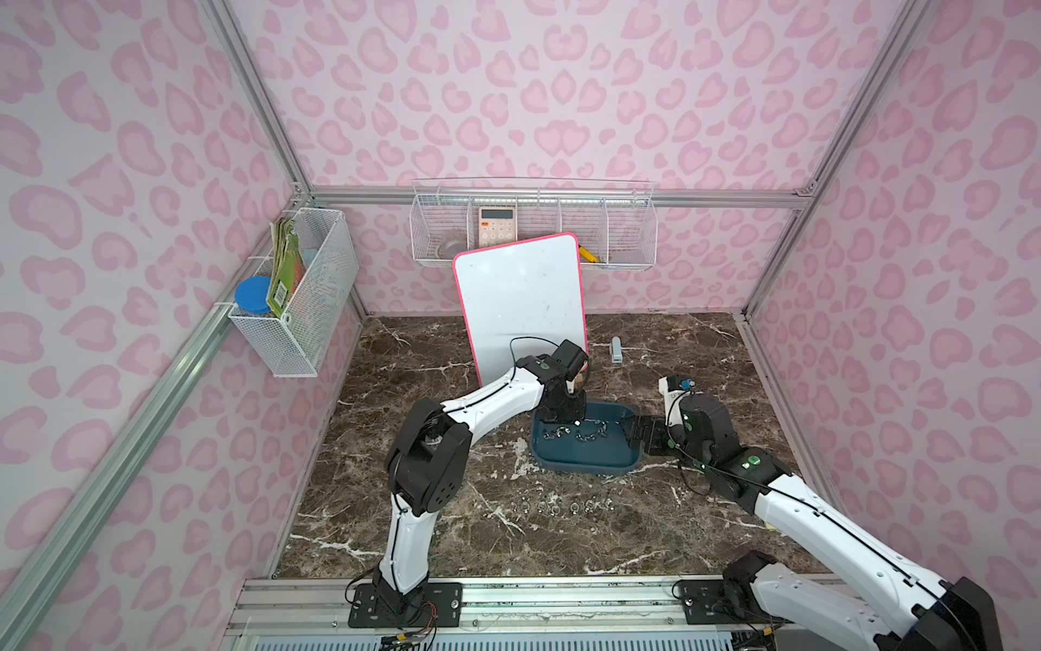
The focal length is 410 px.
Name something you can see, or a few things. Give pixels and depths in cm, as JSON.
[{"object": "metal bowl in basket", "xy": [450, 248], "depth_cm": 94.8}, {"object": "pink calculator", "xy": [496, 223], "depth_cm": 96.2}, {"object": "white mesh side basket", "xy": [314, 263], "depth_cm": 79.3}]
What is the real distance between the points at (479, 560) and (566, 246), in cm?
67.7
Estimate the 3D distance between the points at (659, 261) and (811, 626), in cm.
86.0
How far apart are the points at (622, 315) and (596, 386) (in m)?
0.281
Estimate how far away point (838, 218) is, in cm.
92.7
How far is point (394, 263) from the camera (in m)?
1.141
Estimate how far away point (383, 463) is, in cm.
93.4
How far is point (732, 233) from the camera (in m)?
1.072
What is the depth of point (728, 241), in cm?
108.7
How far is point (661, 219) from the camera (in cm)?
103.7
